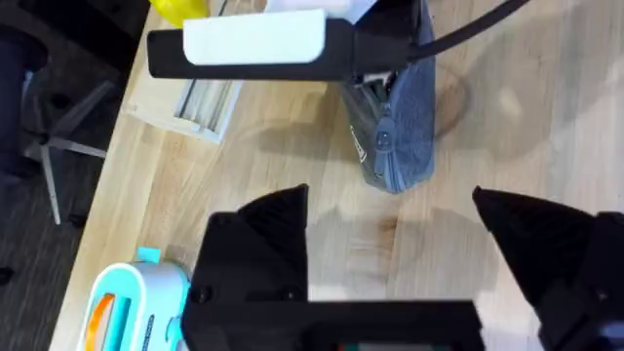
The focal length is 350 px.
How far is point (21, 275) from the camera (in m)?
1.381
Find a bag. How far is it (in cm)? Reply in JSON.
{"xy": [391, 116], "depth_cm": 31.8}
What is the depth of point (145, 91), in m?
0.441
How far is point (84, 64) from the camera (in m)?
1.553
